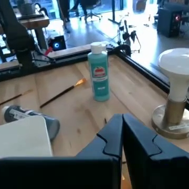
Looking through the camera, point x=164, y=41 is about 3.057 m away.
A straight line from point x=186, y=72 to point x=2, y=68 would be 0.708 m long.
The distance from the camera to the teal bottle seen at x=99, y=73 is 0.439 m.
The distance between the lens and point x=108, y=102 is 0.489 m.
The camera is separated from point x=186, y=72 by 0.268 m.
In this image, the depth of point x=2, y=68 is roughly 0.734 m.
